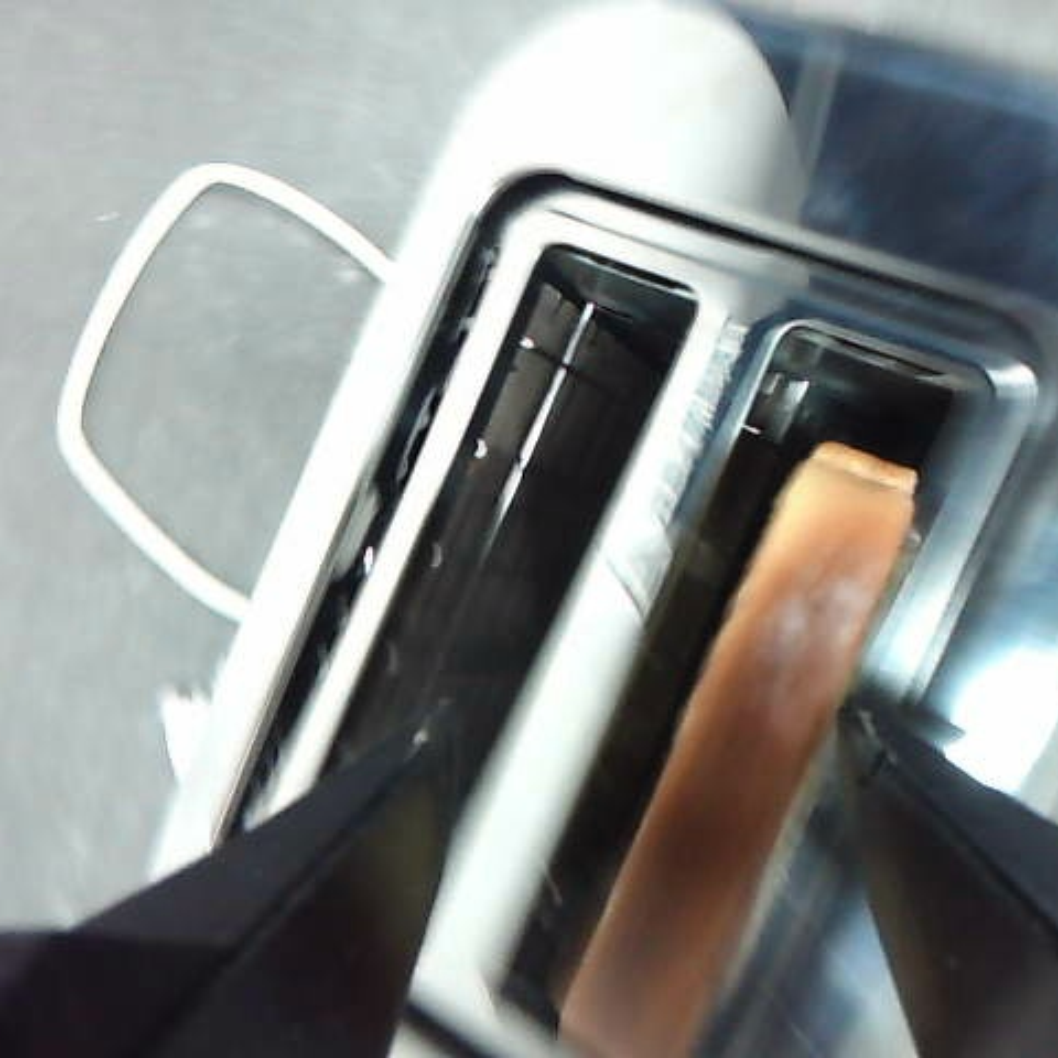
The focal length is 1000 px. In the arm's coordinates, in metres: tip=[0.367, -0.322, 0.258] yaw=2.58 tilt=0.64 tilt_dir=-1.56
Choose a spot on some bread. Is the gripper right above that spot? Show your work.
Bread: pixel (779, 728)
Spot straight below the gripper: (721, 759)
Gap right in the image ≈ 0.009 m
Gap up in the image ≈ 0.004 m
Image right, in the arm's axes = (cos(yaw), sin(yaw)) = (cos(2.58), sin(2.58)) = (-0.846, 0.533)
Image up, in the arm's axes = (-sin(yaw), cos(yaw)) = (-0.533, -0.846)
Move = gap right · image right + gap up · image up = 0.009 · (-0.846, 0.533) + 0.004 · (-0.533, -0.846) = (-0.010, 0.001) m
New position = tip + move = (0.367, -0.322) + (-0.010, 0.001) = (0.357, -0.321) m
Distance to move = √((-0.010)² + 0.001²) = 0.010 m
Lined up (within 0.02 m)? 0.010 < 0.02, so yes
